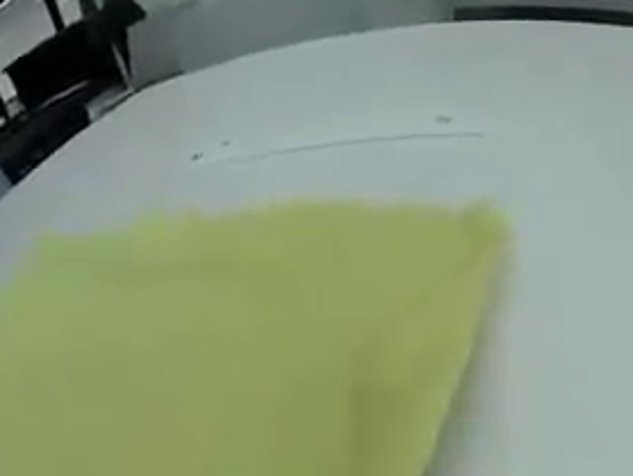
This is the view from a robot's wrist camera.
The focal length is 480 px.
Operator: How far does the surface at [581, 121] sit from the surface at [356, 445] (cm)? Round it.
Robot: 33
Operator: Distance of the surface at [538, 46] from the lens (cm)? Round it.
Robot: 59
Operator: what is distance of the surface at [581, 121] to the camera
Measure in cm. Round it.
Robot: 34
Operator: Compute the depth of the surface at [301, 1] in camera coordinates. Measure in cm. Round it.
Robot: 100
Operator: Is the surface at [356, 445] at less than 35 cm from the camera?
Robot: Yes.
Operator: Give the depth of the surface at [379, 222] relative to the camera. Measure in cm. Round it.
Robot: 25
